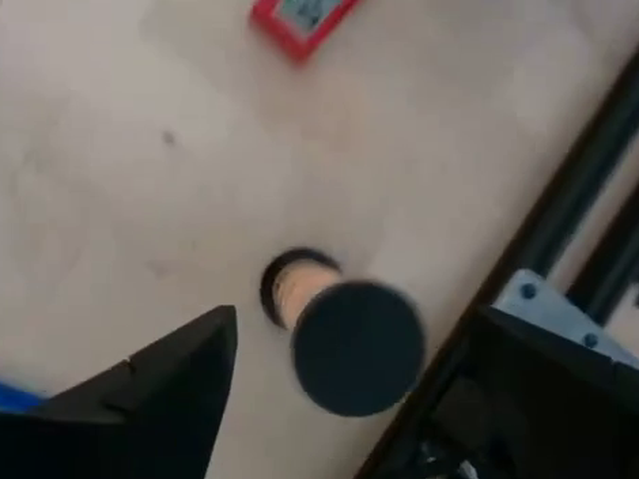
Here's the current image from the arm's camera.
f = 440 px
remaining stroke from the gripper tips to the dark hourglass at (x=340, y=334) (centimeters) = 2.5
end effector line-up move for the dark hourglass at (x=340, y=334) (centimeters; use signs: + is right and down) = (-0.1, 1.9)
